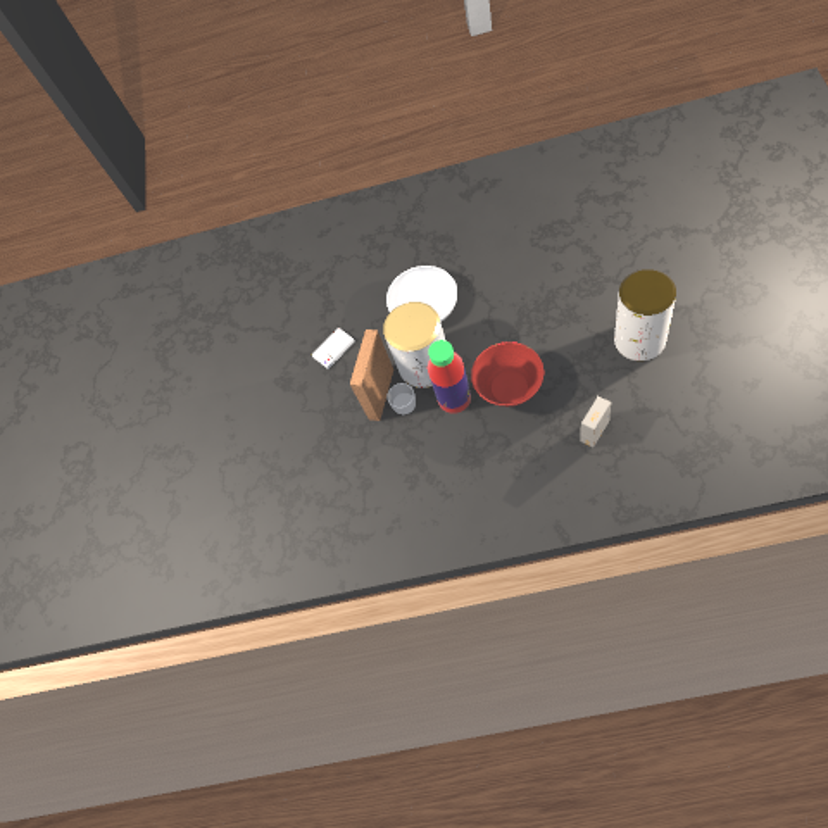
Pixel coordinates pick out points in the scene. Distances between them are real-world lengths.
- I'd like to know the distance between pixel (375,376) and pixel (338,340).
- 133 mm
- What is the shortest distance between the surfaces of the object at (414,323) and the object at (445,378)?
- 8 mm
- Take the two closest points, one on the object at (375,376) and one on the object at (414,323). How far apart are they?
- 7 mm
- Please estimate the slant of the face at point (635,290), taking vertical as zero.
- 90 deg
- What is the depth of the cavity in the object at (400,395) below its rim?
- 23 mm
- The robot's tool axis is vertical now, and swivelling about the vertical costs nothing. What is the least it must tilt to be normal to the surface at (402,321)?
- 0 deg
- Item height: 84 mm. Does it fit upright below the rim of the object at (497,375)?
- no
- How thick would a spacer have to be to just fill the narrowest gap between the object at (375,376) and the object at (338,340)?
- 64 mm
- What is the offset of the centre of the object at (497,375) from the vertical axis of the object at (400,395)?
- 145 mm
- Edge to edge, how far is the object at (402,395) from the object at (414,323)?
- 9 mm
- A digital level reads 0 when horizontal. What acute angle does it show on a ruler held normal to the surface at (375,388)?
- 0 deg
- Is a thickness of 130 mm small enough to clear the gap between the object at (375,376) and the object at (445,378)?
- no
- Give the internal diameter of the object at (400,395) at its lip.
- 34 mm
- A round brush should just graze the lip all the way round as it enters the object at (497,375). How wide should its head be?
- 89 mm
